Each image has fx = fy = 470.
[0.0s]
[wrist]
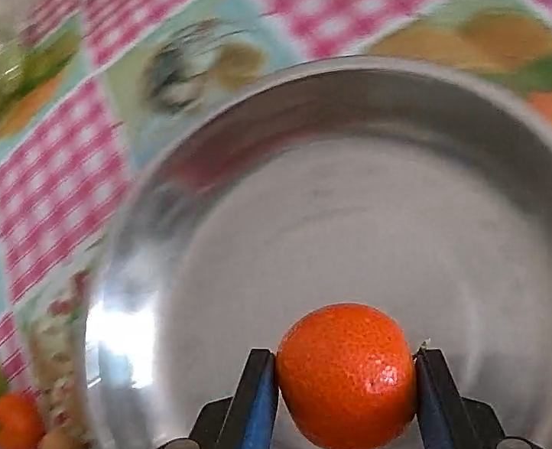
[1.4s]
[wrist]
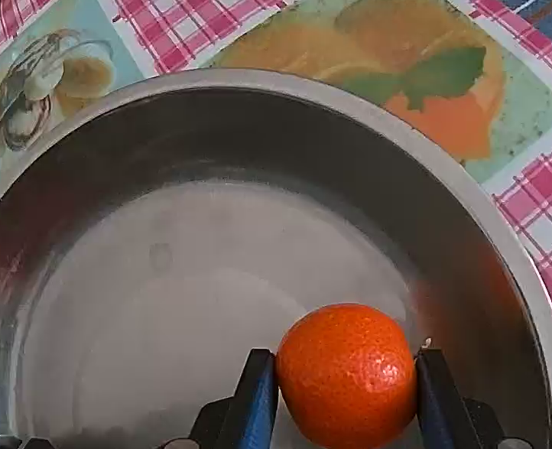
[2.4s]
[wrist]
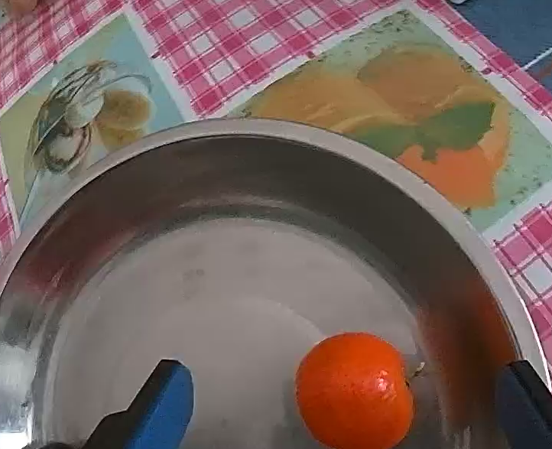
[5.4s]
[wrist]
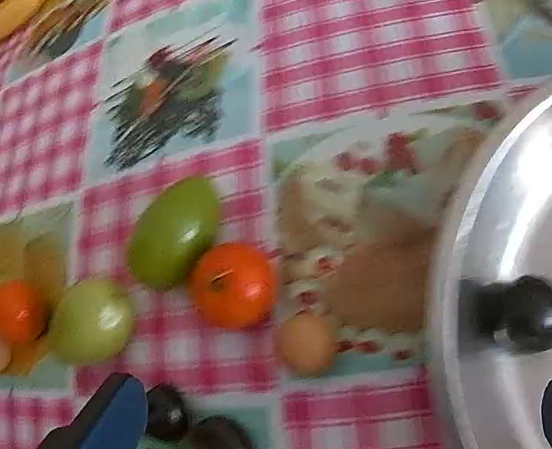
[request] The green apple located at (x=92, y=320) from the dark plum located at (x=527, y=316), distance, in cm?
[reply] 18.4 cm
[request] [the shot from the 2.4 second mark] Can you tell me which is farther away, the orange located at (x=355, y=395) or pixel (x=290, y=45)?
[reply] pixel (x=290, y=45)
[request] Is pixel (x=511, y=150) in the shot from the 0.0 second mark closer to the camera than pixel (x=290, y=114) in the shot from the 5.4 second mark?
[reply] yes
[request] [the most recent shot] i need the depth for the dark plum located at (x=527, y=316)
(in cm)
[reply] 14.8 cm
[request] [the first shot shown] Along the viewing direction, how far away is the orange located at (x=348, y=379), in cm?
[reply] 10.4 cm
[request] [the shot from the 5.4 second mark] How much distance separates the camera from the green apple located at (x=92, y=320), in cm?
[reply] 20.3 cm
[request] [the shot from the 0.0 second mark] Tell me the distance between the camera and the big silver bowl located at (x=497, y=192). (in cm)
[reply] 18.0 cm
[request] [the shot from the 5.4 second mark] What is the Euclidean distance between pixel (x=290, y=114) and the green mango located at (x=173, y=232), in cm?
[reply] 8.5 cm
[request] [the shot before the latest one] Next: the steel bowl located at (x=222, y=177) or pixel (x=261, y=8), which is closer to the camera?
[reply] the steel bowl located at (x=222, y=177)
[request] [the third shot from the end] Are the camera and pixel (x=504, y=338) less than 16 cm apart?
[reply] yes
